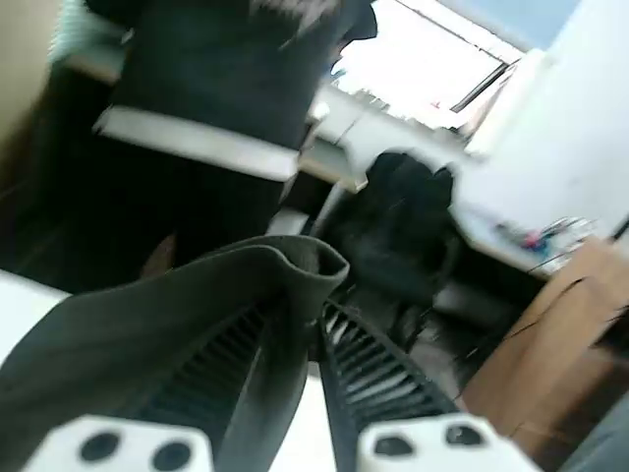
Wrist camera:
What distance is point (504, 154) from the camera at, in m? 2.474 metres
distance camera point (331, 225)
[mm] 2276 millimetres
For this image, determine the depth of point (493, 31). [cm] 220.1 centimetres
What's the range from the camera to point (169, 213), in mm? 1025 millimetres
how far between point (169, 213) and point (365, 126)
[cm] 156.3 centimetres
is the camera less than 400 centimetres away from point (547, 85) Yes
